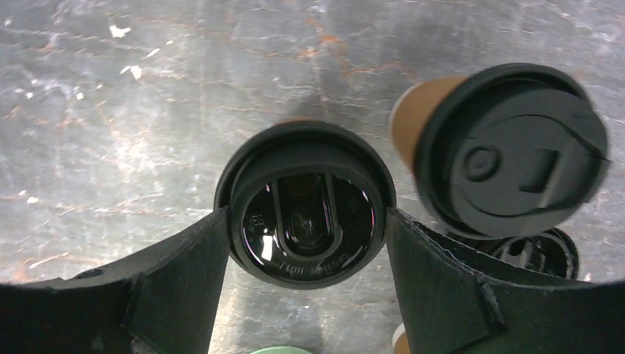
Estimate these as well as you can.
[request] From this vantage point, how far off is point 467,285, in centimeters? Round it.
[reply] 7 cm
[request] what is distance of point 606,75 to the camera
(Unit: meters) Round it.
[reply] 0.24 m
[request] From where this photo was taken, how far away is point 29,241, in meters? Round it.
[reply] 0.25 m
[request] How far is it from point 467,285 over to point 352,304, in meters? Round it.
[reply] 0.24 m
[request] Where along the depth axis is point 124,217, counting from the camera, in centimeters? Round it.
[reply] 25 cm
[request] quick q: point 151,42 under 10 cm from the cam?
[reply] no
